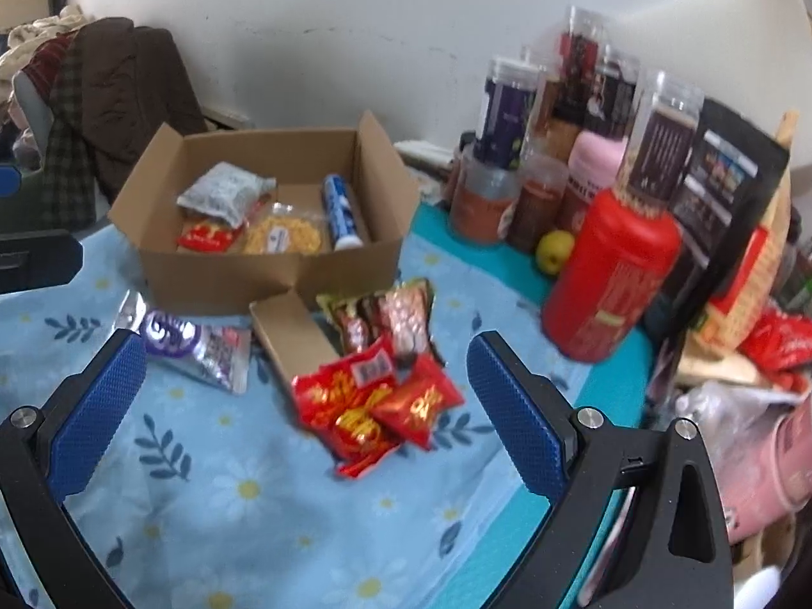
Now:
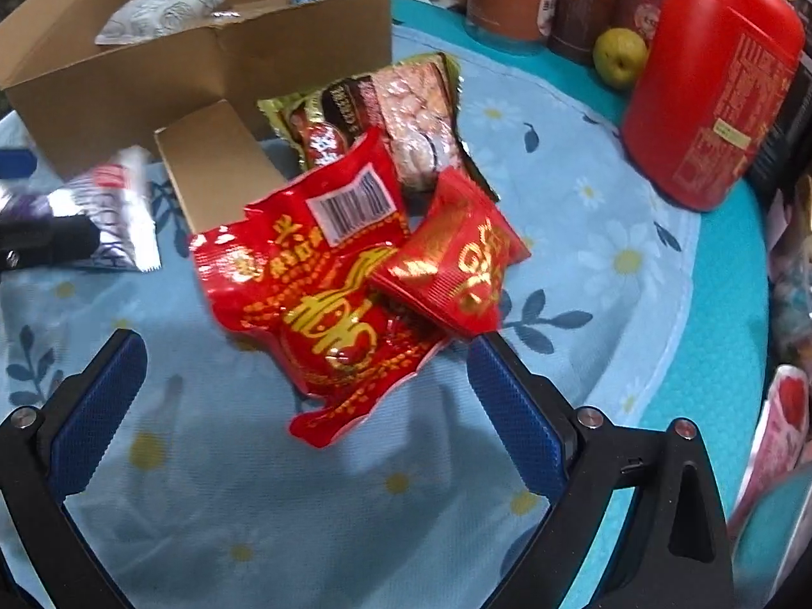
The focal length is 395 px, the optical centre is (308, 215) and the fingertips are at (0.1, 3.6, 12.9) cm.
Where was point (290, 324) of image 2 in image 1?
[339, 422]
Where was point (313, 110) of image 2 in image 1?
[350, 310]
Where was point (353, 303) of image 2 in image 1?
[369, 415]
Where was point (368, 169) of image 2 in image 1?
[381, 351]
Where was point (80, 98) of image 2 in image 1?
[199, 273]
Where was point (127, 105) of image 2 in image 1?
[230, 283]
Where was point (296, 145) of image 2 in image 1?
[338, 327]
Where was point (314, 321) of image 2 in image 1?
[351, 421]
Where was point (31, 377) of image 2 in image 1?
[156, 446]
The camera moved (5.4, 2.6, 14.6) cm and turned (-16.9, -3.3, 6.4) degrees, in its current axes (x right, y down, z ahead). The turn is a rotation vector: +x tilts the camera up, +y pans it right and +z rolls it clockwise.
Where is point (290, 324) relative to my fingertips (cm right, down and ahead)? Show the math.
Match in image 1: (339, 422)
Lens distortion: too large to triangulate
Depth ≈ 12.9 cm
Right of the camera = (x − centre x) × depth / focal length = (290 − 308) × 12.9 / 395 = -0.6 cm
Down from the camera = (y − centre y) × depth / focal length = (324 − 215) × 12.9 / 395 = 3.6 cm
From the fingertips = (right, down, depth) − fingertips = (-0.6, 3.6, 12.9) − (0.1, 3.6, 12.9) = (-0.7, 0.0, 0.0) cm
If I closed now, would that point be between the fingertips? yes
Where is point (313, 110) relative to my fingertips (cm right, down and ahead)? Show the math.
Match in image 1: (350, 310)
Lens distortion: too large to triangulate
Depth ≈ 18.0 cm
Right of the camera = (x − centre x) × depth / focal length = (313 − 308) × 18.0 / 395 = 0.2 cm
Down from the camera = (y − centre y) × depth / focal length = (110 − 215) × 18.0 / 395 = -4.8 cm
From the fingertips = (right, down, depth) − fingertips = (0.2, -4.8, 18.0) − (0.1, 3.6, 12.9) = (0.1, -8.4, 5.1) cm
If I closed now, would that point be between the fingertips? no
